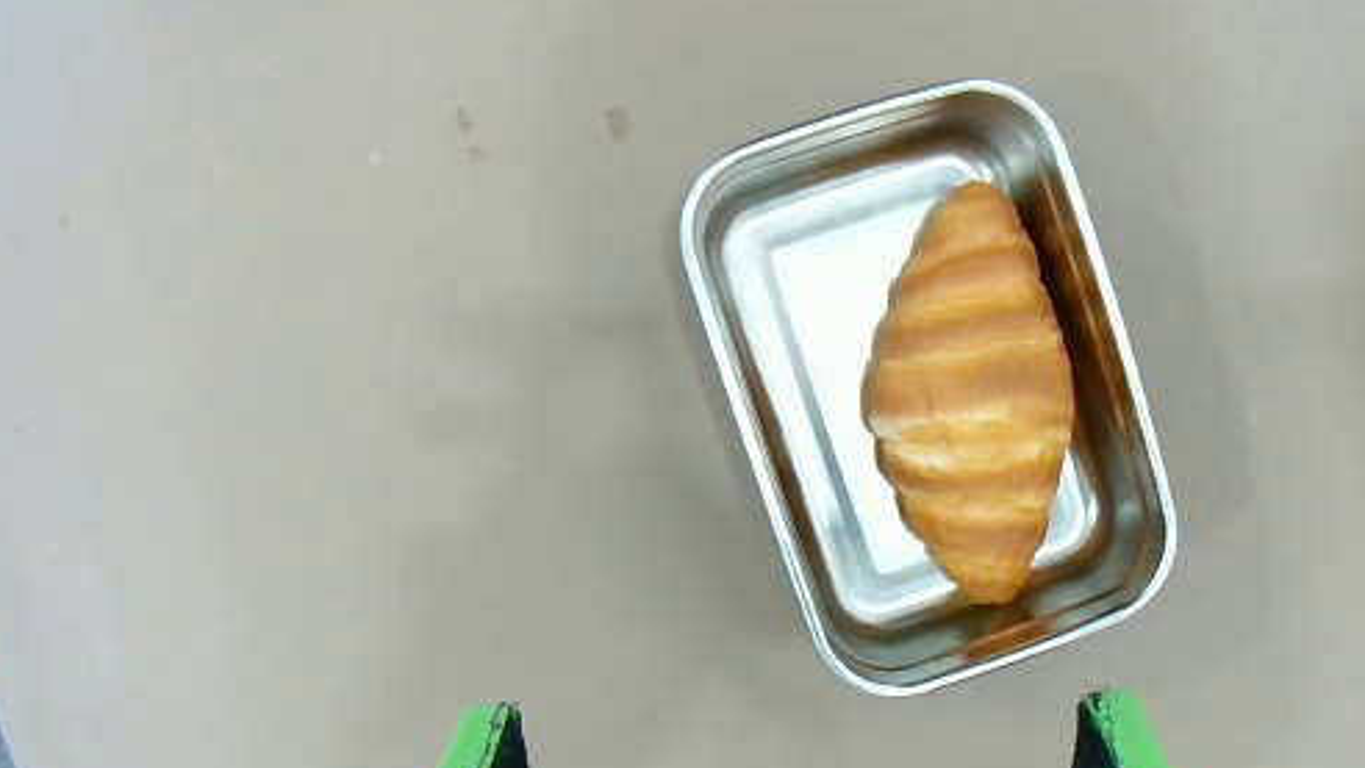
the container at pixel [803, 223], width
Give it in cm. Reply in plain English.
The container at pixel [803, 223]: about 13.5 cm.
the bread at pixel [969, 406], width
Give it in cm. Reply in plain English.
The bread at pixel [969, 406]: about 6.9 cm.
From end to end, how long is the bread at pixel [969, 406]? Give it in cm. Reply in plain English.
Maybe 12.5 cm.
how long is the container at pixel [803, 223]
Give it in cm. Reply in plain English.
Approximately 19.0 cm.
